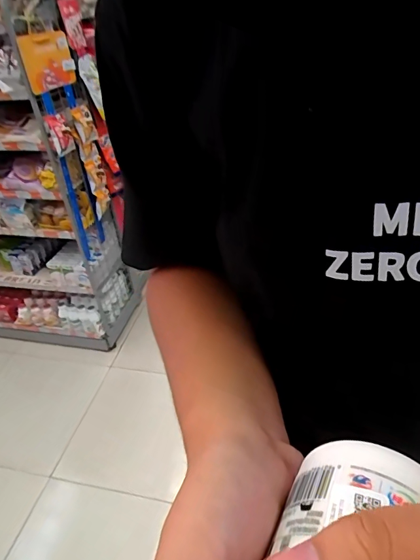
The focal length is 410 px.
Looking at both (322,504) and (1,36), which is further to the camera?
(1,36)

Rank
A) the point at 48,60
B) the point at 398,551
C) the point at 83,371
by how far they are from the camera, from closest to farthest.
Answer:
the point at 398,551 < the point at 48,60 < the point at 83,371

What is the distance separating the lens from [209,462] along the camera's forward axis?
16.6cm

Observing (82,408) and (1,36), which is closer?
(1,36)

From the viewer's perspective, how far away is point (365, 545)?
115 millimetres

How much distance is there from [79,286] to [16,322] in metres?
0.47

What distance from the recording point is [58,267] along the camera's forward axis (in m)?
1.62

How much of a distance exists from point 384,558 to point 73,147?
4.492 feet

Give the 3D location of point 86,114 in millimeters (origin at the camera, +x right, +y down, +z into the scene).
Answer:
(-412, -555, 1357)

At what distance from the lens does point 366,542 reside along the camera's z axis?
115mm

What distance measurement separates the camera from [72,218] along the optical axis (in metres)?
1.43

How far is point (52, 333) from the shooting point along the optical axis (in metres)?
1.89

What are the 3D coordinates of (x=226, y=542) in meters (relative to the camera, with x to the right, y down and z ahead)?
(0.006, 0.089, 0.138)

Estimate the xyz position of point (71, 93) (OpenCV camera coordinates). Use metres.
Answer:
(-0.440, -0.592, 1.290)

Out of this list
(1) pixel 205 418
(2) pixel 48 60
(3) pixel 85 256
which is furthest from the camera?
(3) pixel 85 256

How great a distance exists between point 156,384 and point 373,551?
5.978 feet

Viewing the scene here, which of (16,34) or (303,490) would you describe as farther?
(16,34)

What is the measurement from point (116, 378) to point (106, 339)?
179 mm

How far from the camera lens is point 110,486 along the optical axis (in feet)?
5.01

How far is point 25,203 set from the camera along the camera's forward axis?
1451 millimetres

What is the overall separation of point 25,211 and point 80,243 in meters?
0.23

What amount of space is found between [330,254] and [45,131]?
1.22 m

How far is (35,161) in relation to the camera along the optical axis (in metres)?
1.35
